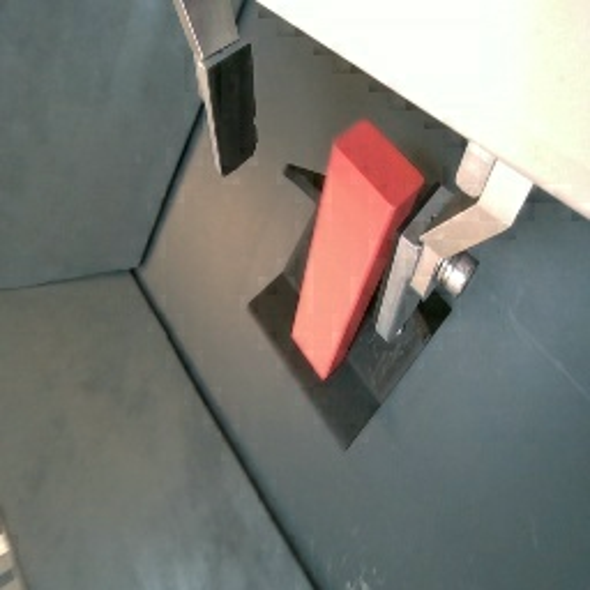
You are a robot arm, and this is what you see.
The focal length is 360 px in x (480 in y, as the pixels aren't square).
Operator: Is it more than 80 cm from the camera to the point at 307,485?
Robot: No.
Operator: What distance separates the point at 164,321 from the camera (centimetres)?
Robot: 42.2 cm.
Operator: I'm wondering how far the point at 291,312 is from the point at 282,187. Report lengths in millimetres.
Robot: 85 mm.
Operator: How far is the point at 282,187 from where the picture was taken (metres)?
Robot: 0.323 m.
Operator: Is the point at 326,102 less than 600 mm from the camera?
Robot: Yes.
